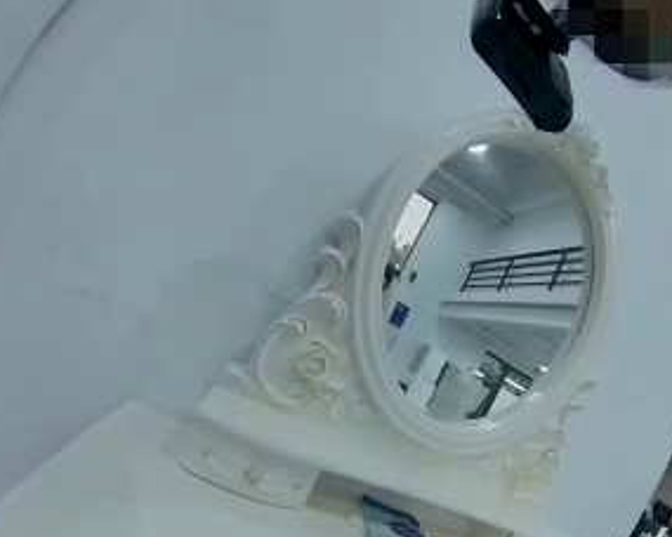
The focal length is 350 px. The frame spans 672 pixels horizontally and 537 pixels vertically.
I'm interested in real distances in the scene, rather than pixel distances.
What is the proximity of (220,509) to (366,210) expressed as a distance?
475mm

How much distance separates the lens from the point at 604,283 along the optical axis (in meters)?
0.641

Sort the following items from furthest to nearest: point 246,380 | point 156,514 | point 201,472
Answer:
1. point 246,380
2. point 201,472
3. point 156,514

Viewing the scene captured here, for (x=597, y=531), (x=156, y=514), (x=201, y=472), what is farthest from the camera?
(x=597, y=531)

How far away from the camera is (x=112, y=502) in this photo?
274mm

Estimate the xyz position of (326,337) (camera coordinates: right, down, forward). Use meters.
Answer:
(-0.016, 0.105, 0.544)

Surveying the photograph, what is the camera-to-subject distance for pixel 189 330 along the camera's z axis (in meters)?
0.560

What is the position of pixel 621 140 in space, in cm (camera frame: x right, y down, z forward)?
(65.7, -35.3, 72.3)

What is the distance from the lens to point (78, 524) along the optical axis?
22.6cm

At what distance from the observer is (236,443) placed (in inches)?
15.50

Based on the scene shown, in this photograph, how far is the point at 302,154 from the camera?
615mm

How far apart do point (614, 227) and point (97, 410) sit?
1.053 m

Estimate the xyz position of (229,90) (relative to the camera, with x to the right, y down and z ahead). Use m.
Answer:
(-0.180, -0.307, 0.612)

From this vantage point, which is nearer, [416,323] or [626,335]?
[416,323]

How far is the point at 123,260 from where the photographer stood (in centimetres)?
56.0

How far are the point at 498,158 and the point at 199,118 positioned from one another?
529 mm

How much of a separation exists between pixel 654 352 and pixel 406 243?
2.413 feet

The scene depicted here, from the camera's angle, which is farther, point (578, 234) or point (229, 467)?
point (578, 234)

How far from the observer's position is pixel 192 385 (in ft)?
1.801

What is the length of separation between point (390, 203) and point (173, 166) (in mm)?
354

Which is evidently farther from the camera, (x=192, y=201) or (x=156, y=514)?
(x=192, y=201)

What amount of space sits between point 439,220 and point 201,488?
1.840ft

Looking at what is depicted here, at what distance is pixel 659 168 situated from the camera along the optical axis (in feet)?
2.465
